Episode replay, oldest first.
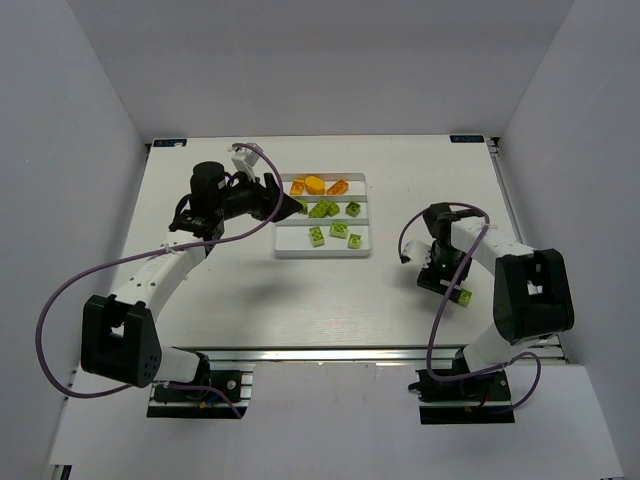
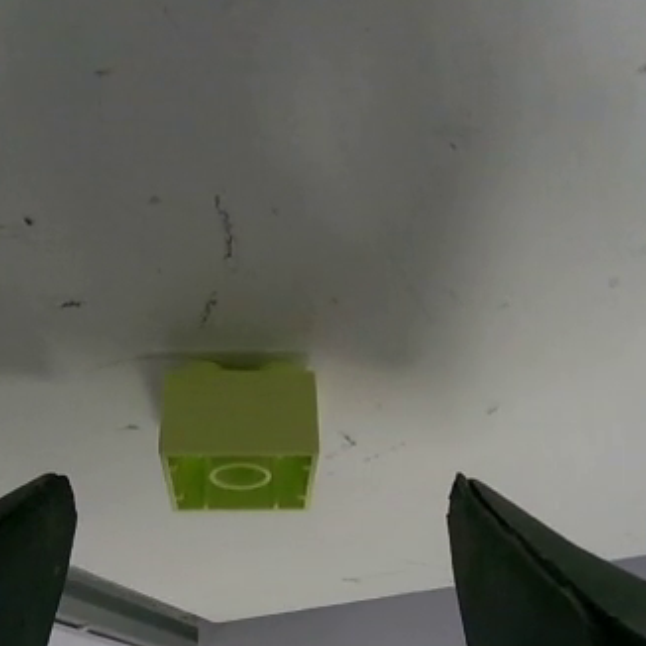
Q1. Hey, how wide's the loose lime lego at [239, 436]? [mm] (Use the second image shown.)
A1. 32

